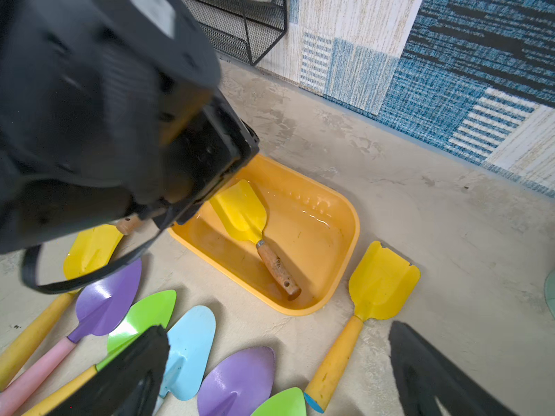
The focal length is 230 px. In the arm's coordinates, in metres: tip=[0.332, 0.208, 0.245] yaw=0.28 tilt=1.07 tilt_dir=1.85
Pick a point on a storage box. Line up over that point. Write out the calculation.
Storage box: pixel (356, 231)
Going straight down, the gripper lands at: (276, 365)
Error right in the image ≈ 0.104 m
Error up in the image ≈ 0.139 m
Image right, in the arm's axes = (cos(yaw), sin(yaw)) = (cos(0.28), sin(0.28)) = (0.961, 0.276)
Image up, in the arm's axes = (-sin(yaw), cos(yaw)) = (-0.276, 0.961)
Move = error right * image right + error up * image up = 0.104 * (0.961, 0.276) + 0.139 * (-0.276, 0.961) = (0.062, 0.162) m
Target = tip + move = (0.332, 0.208) + (0.062, 0.162) = (0.394, 0.370) m
Distance to move = sqrt(0.062^2 + 0.162^2) = 0.173 m
Already lined up (within 0.02 m)? 0.173 >= 0.02, so no
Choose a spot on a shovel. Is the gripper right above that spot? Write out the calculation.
Shovel: pixel (257, 231)
Going straight down, the gripper lands at: (276, 365)
Error right in the image ≈ -0.030 m
Error up in the image ≈ 0.160 m
Image right, in the arm's axes = (cos(yaw), sin(yaw)) = (cos(0.28), sin(0.28)) = (0.961, 0.276)
Image up, in the arm's axes = (-sin(yaw), cos(yaw)) = (-0.276, 0.961)
Move = error right * image right + error up * image up = -0.030 * (0.961, 0.276) + 0.160 * (-0.276, 0.961) = (-0.073, 0.145) m
Target = tip + move = (0.332, 0.208) + (-0.073, 0.145) = (0.259, 0.353) m
Distance to move = sqrt((-0.073)^2 + 0.145^2) = 0.162 m
Lined up (within 0.02 m)? 0.162 >= 0.02, so no
